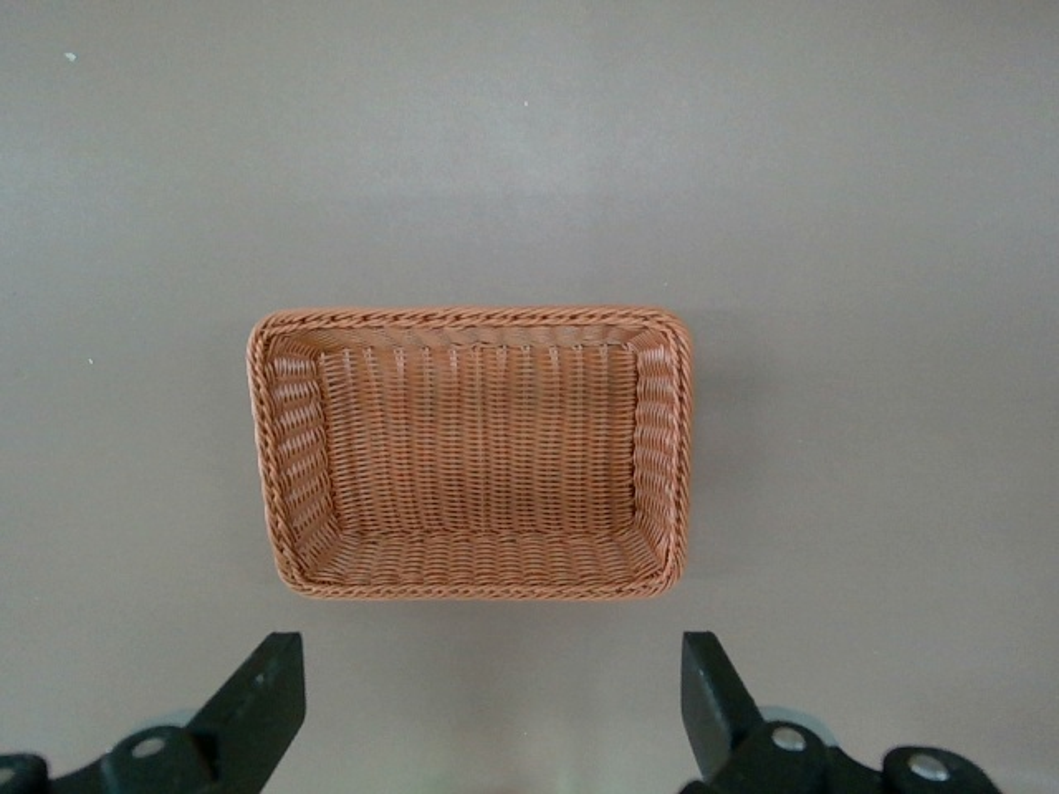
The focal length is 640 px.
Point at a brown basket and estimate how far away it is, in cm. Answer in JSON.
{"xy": [454, 454], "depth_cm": 56.3}
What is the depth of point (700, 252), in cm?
52.4
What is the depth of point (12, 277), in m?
0.535
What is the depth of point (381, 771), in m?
0.635
